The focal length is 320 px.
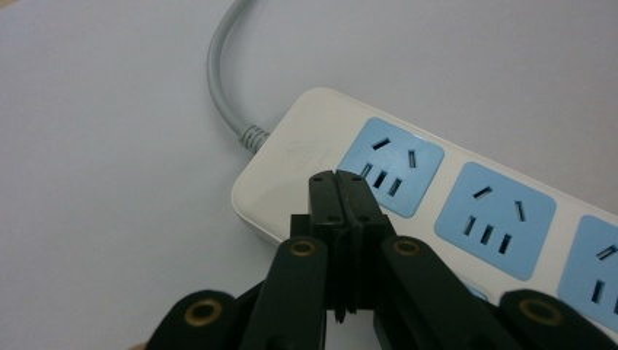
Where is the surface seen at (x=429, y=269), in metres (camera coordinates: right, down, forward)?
(0.025, 0.019, 0.064)

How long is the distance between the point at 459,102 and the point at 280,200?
0.373 feet

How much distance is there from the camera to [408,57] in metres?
0.18

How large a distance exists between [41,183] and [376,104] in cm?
19.0

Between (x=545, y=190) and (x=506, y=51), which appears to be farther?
(x=506, y=51)

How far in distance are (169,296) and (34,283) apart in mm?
69

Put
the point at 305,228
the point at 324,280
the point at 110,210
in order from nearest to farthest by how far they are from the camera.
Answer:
the point at 324,280, the point at 305,228, the point at 110,210

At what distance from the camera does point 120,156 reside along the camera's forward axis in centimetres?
17.5

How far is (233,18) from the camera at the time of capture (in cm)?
20.0

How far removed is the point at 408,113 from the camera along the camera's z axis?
0.556ft

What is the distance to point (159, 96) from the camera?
0.622 ft

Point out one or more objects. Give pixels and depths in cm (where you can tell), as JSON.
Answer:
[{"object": "grey cable", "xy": [214, 78]}, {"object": "power strip", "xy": [439, 197], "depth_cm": 11.9}]

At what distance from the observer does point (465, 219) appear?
4.52 inches

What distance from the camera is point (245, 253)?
0.482ft

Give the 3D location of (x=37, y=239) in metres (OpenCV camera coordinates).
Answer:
(-0.137, 0.033, 0.159)

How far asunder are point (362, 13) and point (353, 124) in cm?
10.7

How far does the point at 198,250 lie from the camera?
149 mm

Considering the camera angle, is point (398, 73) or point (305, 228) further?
point (398, 73)
